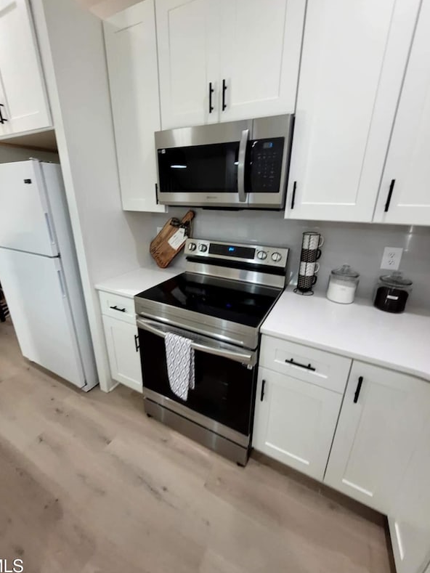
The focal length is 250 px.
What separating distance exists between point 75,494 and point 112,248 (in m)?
1.42

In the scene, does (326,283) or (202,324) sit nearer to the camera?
(202,324)

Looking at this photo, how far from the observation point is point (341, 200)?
45.2 inches

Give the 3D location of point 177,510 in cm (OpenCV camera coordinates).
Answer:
(-19, 112, 125)

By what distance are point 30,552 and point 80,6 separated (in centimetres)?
266

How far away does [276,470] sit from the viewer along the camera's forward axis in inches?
57.1

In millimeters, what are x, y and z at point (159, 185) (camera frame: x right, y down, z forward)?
(-341, -617, 1500)

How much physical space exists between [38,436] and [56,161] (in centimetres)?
222

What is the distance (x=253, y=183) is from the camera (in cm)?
124

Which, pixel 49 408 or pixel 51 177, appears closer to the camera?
pixel 51 177

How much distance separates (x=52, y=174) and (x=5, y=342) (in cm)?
208

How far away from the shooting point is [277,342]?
1140mm

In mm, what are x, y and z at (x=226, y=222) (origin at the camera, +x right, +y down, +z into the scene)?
(81, -453, 1752)

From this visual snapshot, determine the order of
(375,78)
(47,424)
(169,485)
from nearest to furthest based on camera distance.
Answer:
(375,78) → (169,485) → (47,424)

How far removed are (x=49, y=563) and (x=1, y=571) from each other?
0.62ft

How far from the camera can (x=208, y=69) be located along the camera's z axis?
1.23 m

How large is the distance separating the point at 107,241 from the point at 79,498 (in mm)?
1465

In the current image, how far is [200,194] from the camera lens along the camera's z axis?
1381 mm

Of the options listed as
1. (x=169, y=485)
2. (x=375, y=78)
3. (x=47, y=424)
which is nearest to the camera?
(x=375, y=78)

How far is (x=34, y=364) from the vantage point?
2242 millimetres

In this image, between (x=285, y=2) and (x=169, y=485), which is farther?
(x=169, y=485)

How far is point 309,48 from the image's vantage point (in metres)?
1.03

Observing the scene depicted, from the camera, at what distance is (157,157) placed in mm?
1445
